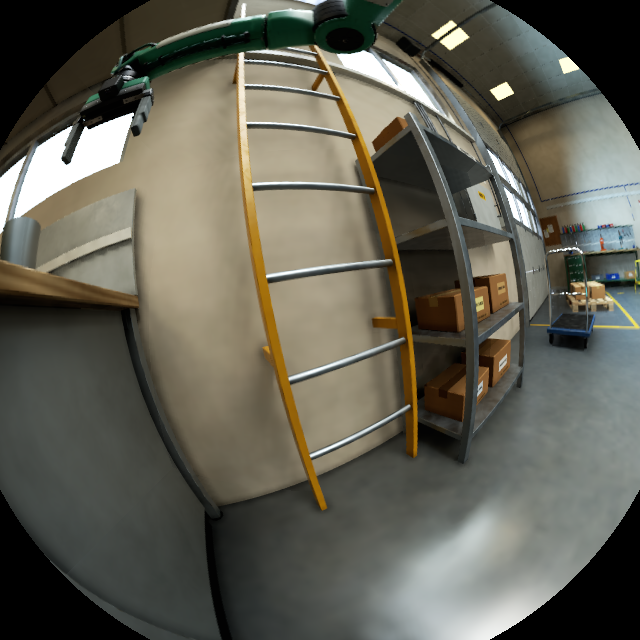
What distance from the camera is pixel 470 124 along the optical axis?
5.148ft

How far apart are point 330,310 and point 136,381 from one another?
2.342 ft

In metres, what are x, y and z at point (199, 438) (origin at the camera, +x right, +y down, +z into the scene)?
(-0.434, 0.427, 0.622)

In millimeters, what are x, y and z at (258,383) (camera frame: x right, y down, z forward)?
(-213, 220, 715)

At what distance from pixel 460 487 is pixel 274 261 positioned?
109.6cm

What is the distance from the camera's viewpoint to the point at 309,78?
0.754 m

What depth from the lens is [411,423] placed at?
2.530 feet

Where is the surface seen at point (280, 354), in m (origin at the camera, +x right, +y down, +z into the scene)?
(-0.100, 0.088, 0.544)

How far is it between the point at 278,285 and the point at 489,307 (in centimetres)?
91.6

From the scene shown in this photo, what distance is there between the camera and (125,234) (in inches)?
18.37

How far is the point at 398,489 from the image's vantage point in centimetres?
63.0

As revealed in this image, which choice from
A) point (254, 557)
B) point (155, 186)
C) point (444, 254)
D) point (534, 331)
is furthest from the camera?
point (534, 331)

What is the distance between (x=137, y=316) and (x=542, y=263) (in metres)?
5.820

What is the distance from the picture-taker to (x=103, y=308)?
13.78 inches

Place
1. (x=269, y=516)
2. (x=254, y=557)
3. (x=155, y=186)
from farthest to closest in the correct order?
(x=269, y=516), (x=155, y=186), (x=254, y=557)

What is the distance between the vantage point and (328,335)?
820 millimetres

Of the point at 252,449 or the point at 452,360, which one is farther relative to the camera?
the point at 452,360

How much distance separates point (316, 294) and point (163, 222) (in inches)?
24.62

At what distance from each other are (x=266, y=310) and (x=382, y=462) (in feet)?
2.742

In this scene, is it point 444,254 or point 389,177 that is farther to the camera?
point 444,254

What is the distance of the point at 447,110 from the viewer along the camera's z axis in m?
1.461

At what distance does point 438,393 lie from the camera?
0.825m

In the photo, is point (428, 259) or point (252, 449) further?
point (428, 259)
